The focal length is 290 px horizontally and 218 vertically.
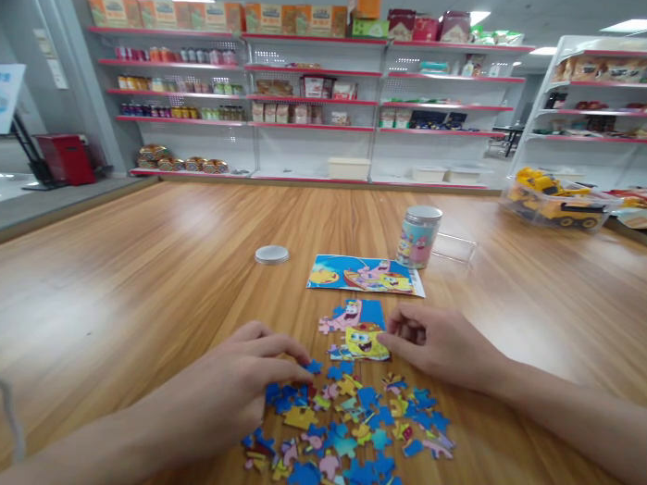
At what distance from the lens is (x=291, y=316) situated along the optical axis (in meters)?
0.375

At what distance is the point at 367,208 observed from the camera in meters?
0.714

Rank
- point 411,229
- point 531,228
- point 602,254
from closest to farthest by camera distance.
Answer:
point 411,229, point 602,254, point 531,228

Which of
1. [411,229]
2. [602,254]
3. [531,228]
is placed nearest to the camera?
[411,229]

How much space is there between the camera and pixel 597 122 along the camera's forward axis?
2.459m

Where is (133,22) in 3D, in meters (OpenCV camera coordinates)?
(-1.478, -2.257, 1.980)

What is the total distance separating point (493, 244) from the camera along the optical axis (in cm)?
56.3

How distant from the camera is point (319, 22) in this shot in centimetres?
184.4

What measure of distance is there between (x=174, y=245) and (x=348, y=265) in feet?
1.005

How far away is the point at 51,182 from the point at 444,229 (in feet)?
11.895

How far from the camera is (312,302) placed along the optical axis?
1.301 feet

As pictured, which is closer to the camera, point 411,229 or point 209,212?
point 411,229

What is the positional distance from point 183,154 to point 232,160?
49.7cm

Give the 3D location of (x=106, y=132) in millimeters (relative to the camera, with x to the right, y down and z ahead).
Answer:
(-2053, -1390, 2651)

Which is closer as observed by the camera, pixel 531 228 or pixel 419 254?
pixel 419 254

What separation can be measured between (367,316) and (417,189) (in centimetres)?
64.2

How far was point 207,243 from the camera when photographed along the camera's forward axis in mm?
539

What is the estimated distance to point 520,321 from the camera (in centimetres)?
36.8

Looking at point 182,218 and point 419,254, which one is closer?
point 419,254

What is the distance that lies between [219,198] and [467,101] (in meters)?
2.628

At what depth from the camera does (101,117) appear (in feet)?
8.283

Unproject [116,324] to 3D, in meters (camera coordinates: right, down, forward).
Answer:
(-0.232, 0.118, 0.363)

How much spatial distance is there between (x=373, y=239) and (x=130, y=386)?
415 mm
